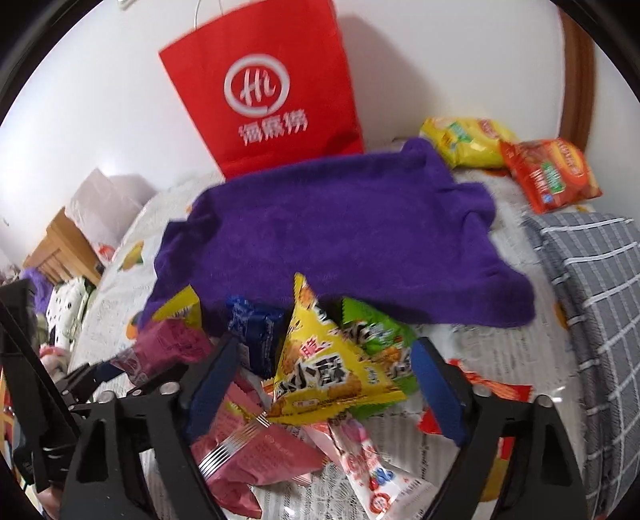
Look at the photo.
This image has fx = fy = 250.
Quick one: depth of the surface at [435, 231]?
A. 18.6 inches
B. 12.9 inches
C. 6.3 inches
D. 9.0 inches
D.

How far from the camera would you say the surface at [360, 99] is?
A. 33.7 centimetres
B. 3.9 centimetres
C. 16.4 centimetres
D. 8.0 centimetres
A.

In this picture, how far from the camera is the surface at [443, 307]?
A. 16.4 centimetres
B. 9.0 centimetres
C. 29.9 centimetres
A.

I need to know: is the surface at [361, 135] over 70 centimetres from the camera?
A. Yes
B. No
B.

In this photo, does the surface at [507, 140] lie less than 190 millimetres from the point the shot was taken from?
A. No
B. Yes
A.

